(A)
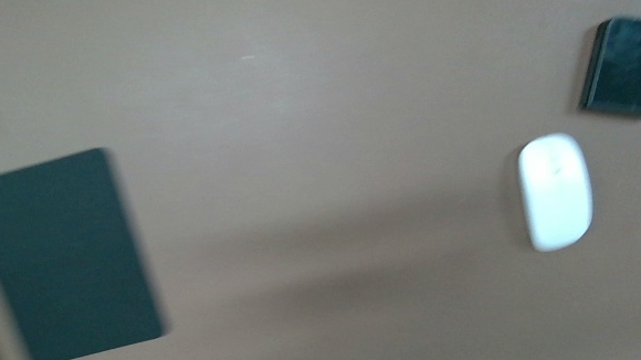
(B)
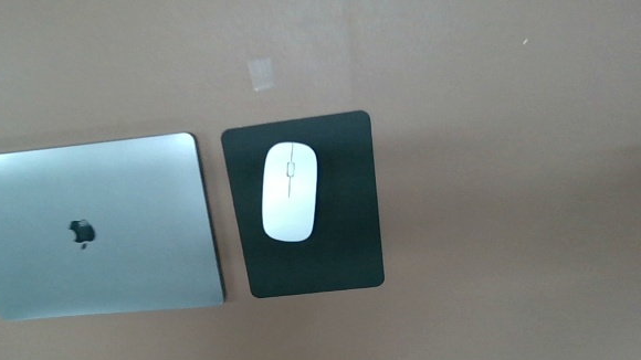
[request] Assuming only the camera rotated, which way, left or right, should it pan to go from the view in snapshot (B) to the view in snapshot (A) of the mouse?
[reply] Left.
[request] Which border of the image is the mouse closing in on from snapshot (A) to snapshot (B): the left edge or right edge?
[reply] Left edge.
